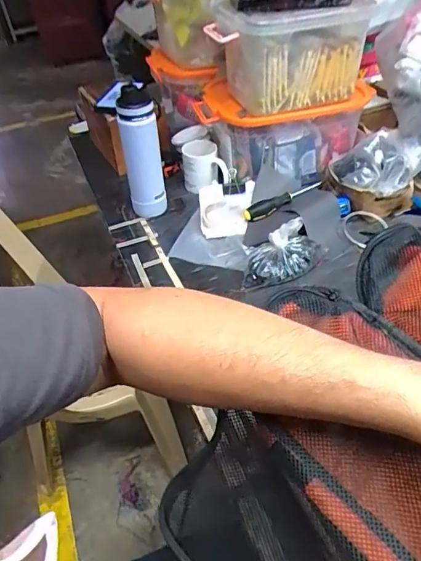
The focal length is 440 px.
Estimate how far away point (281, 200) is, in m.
0.917
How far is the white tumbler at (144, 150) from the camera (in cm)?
89.8
